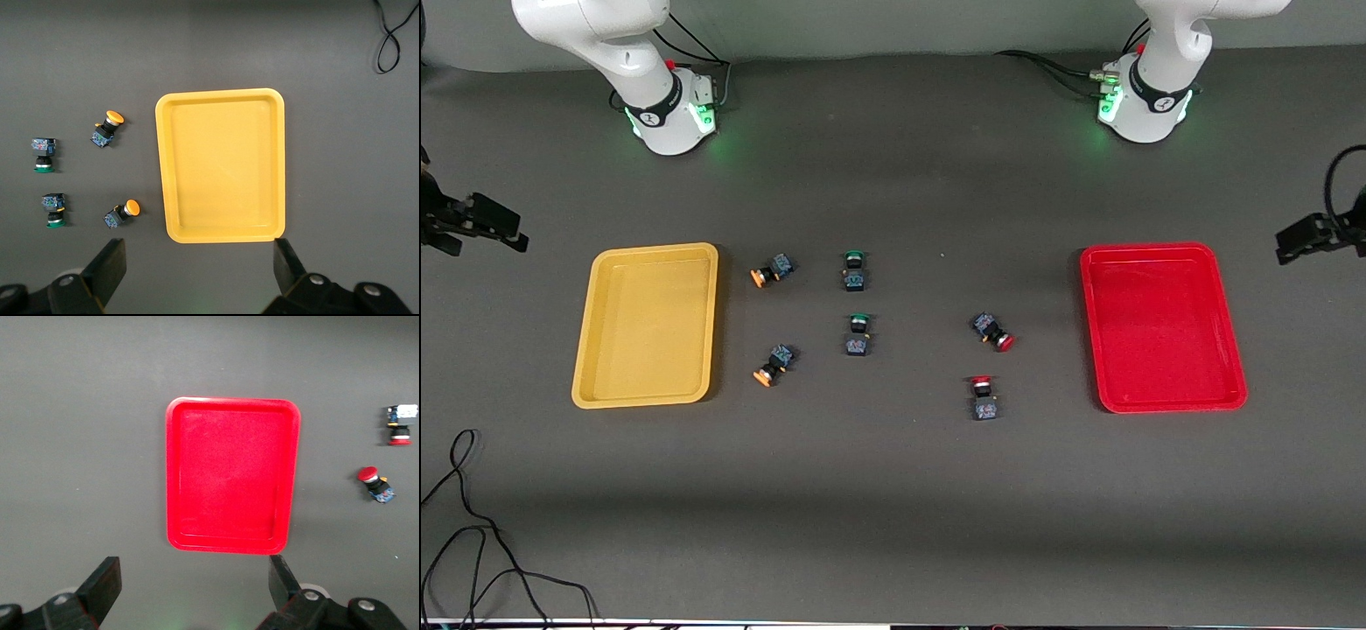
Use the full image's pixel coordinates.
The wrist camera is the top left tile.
Q: I'm about to grab the yellow tray located at (221, 166). How wide is it? Report lengths in cm.
A: About 26.7 cm.
Q: From this vantage point, how far off is the yellow tray located at (221, 166)? Report lengths in cm.
A: Roughly 56.9 cm.
